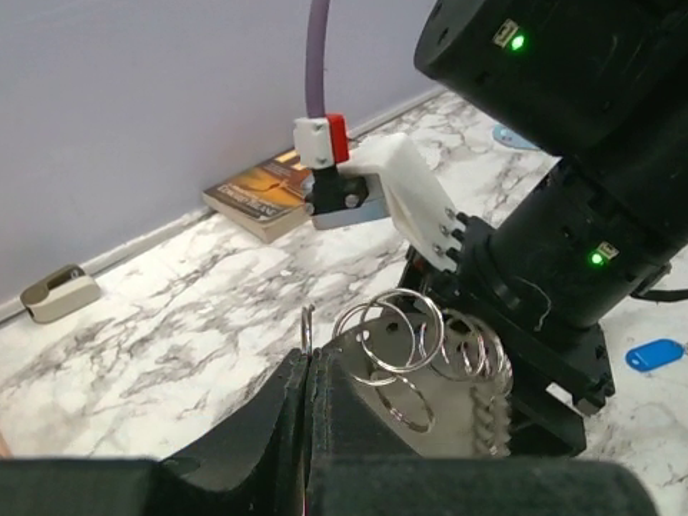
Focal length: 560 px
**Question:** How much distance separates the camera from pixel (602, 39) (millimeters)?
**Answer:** 166 millimeters

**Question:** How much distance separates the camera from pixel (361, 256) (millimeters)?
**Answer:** 574 millimeters

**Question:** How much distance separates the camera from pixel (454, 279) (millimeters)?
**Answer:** 218 millimeters

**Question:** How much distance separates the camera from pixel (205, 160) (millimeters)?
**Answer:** 666 millimeters

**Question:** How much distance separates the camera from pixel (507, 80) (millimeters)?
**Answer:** 171 millimeters

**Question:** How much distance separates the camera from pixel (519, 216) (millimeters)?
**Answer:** 228 millimeters

